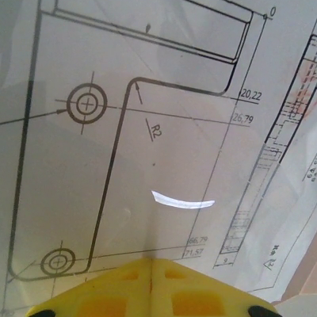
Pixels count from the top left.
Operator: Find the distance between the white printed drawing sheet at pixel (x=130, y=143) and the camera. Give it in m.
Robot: 0.076 m.
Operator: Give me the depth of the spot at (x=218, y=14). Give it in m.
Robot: 0.072 m.
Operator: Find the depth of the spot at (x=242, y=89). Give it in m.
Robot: 0.085 m.
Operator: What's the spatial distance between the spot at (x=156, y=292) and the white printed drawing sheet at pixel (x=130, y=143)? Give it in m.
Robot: 0.035 m.
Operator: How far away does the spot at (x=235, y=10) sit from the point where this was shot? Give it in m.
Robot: 0.073 m.
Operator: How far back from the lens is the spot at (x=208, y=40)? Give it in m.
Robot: 0.074 m.
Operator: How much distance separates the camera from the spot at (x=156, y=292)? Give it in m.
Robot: 0.070 m.
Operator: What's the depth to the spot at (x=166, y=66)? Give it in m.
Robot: 0.072 m.
